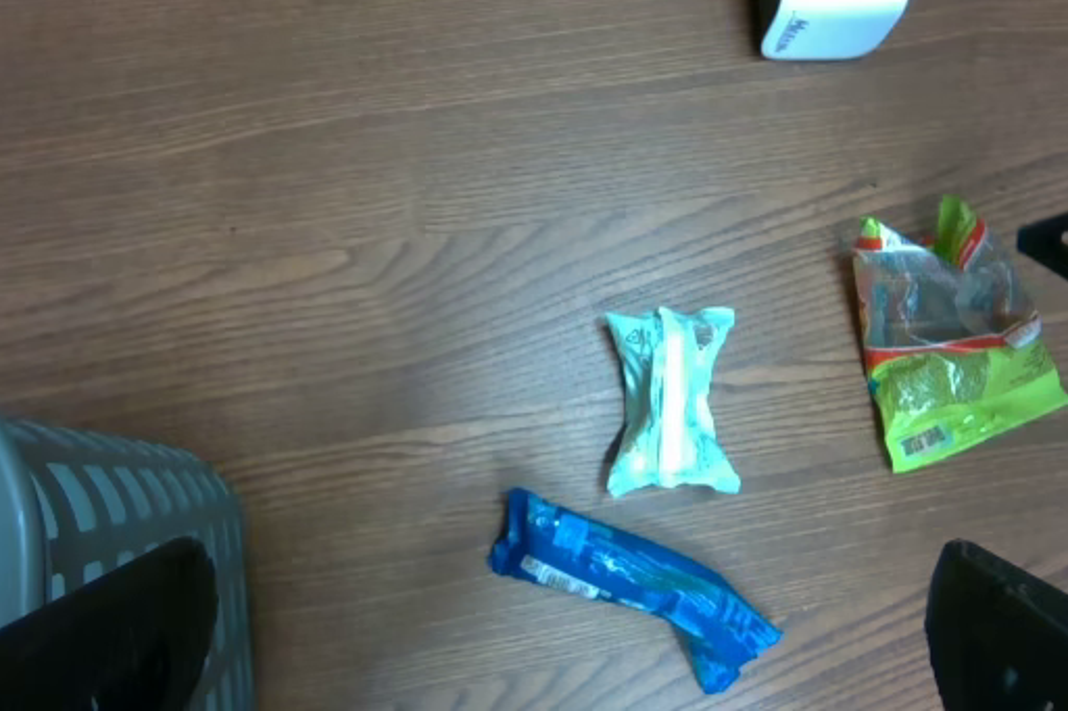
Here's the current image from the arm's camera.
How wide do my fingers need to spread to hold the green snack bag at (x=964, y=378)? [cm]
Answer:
11.1 centimeters
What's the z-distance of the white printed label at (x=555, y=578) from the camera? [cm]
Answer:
40.1 centimeters
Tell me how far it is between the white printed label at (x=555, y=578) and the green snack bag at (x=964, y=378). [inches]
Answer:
11.7 inches
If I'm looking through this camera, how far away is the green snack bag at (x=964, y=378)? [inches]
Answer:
17.6 inches
